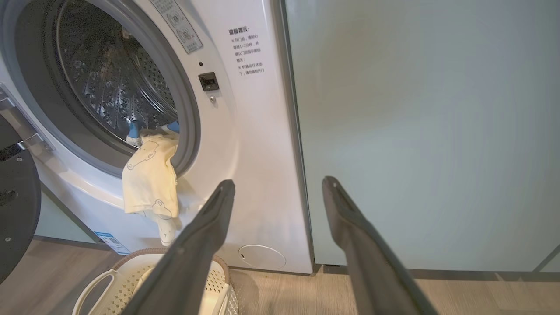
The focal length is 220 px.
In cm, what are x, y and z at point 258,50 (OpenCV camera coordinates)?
(-2.3, -11.5, 22.4)

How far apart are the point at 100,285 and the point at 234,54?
0.589 metres

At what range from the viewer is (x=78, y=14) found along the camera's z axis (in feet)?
1.147

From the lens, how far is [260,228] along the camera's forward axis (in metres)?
0.419

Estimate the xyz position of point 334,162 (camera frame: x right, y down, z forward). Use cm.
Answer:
(7.5, 0.5, 29.5)

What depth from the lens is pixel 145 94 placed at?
0.540 m

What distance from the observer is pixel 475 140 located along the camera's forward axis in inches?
9.67

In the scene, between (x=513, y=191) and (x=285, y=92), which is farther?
(x=513, y=191)

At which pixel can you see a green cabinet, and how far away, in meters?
(415, 131), 0.251 meters

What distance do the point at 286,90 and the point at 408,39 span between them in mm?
129

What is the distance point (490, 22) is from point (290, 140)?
226 millimetres

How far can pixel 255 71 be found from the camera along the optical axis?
0.238 meters

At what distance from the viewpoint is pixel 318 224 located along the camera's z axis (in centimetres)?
38.1

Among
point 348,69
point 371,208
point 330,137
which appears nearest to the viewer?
point 348,69

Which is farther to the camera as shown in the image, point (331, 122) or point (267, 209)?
point (267, 209)

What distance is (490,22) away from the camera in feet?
0.581

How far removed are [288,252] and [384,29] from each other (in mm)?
423

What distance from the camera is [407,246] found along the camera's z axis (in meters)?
0.383
